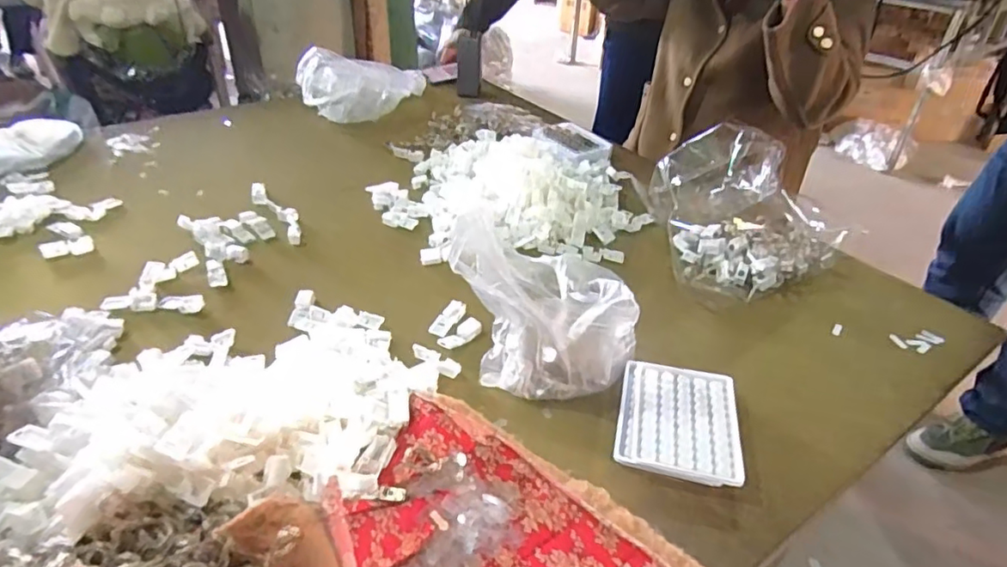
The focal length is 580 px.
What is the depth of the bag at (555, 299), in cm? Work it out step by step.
Opposite edges: (459, 217), (613, 384)
Physical size ≈ 22.9 cm
Apparent size = √((613 − 459)² + (384 − 217)²) = 227 px
Distance = focal length × physical size ÷ apparent size = 580 × 22.9 ÷ 227 = 58.5 cm
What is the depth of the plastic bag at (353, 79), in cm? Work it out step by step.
Opposite edges: (296, 65), (421, 95)
Physical size ≈ 25.6 cm
Apparent size = √((421 − 296)² + (95 − 65)²) = 129 px
Distance = focal length × physical size ÷ apparent size = 580 × 25.6 ÷ 129 = 115.1 cm
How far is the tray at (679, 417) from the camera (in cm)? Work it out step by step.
Opposite edges: (613, 445), (741, 445)
Physical size ≈ 12.2 cm
Apparent size = 741 − 613 = 128 px
Distance = focal length × physical size ÷ apparent size = 580 × 12.2 ÷ 128 = 55.3 cm
